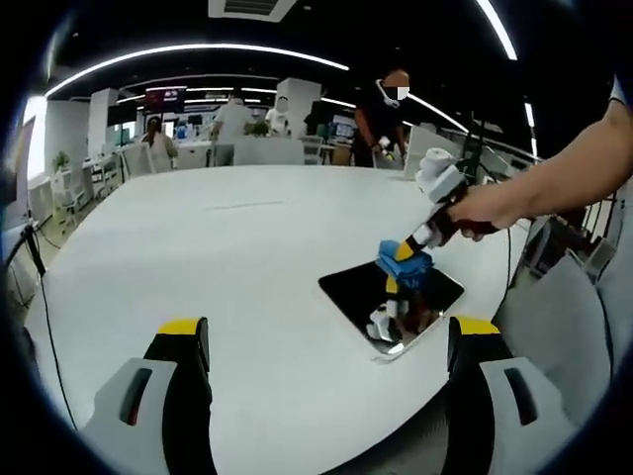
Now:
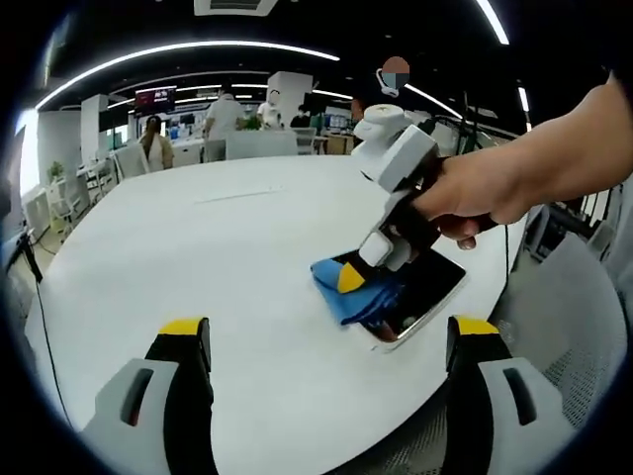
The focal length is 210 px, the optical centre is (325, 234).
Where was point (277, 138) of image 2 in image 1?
[285, 145]
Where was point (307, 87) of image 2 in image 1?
[315, 95]
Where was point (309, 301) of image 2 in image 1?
[315, 312]
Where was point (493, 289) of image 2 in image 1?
[491, 303]
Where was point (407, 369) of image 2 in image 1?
[406, 378]
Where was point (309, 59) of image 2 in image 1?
[318, 68]
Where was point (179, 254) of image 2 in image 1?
[188, 259]
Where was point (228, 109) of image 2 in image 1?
[238, 113]
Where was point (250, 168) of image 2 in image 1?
[258, 175]
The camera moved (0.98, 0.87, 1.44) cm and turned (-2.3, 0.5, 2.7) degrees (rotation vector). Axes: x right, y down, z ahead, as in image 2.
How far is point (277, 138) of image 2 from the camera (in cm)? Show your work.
Same point in image 1: (285, 145)
Lens distortion: too large to triangulate
Depth by eye ≈ 124.4 cm
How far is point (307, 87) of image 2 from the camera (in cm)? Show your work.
Same point in image 1: (315, 95)
Lens distortion: too large to triangulate
Depth by eye ≈ 523.0 cm
